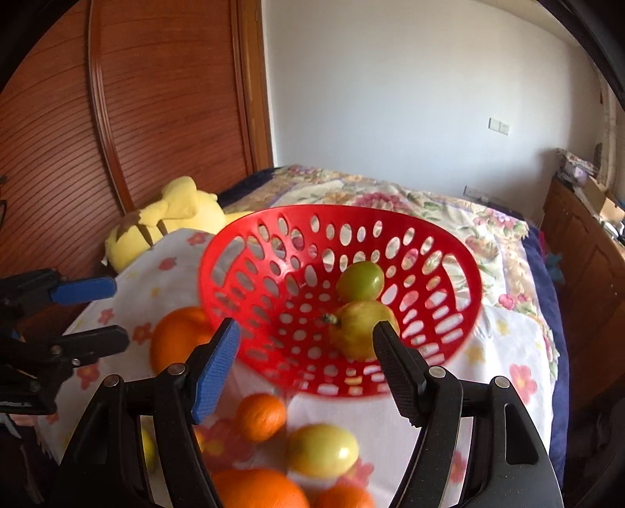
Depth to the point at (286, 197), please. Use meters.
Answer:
Estimated at 1.020 m.
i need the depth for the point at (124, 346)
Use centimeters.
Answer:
Around 10.1 cm.
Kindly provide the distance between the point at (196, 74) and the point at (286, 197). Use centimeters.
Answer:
Around 68.5 cm.
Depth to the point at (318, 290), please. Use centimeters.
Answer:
29.9 cm, roughly.
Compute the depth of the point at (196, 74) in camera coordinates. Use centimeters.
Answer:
I'd estimate 68.0 cm.
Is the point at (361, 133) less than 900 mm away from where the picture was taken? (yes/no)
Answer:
No.
